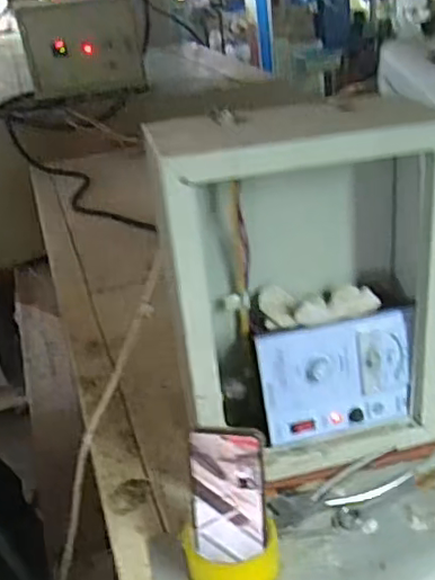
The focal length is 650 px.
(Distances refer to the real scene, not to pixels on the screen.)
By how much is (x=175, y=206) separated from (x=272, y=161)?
0.102m

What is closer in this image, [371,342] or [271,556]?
[271,556]

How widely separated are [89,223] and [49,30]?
896 mm

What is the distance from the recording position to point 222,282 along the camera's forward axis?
0.813m

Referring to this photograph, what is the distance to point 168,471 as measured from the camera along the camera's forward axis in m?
0.821

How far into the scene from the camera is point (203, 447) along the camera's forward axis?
640 mm

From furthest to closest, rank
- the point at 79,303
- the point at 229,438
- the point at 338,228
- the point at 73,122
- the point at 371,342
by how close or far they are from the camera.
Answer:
1. the point at 73,122
2. the point at 79,303
3. the point at 338,228
4. the point at 371,342
5. the point at 229,438

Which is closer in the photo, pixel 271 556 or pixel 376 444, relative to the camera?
pixel 271 556

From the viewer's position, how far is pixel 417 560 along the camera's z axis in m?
0.642

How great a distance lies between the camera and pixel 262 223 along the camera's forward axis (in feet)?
2.727

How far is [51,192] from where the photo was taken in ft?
6.213

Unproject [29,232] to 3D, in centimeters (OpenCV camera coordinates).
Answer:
(-60.8, -18.6, 221.5)

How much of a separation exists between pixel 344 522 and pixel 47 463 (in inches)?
38.88

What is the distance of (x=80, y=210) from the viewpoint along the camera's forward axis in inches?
70.34

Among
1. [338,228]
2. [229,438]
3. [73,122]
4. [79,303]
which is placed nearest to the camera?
[229,438]

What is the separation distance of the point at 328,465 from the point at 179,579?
0.736ft

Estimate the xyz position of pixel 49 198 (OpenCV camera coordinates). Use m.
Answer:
(-0.454, -0.247, 1.843)

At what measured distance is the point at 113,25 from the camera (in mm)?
2202

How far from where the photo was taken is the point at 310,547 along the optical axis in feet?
2.246

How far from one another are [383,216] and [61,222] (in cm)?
104.7

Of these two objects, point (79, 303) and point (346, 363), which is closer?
point (346, 363)

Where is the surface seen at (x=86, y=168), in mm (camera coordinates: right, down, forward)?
(-386, -360, 2005)

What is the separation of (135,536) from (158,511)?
0.124 feet
